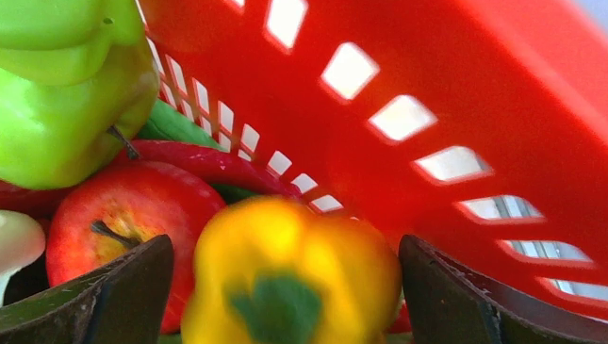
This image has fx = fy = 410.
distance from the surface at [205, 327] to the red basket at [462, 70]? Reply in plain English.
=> In the real scene, the surface at [205, 327] and the red basket at [462, 70] are separated by 95mm, point to point.
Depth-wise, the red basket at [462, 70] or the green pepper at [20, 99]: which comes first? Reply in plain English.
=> For the red basket at [462, 70] versus the green pepper at [20, 99], closer to the camera is the red basket.
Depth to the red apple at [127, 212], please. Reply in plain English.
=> The depth at the red apple at [127, 212] is 151mm.
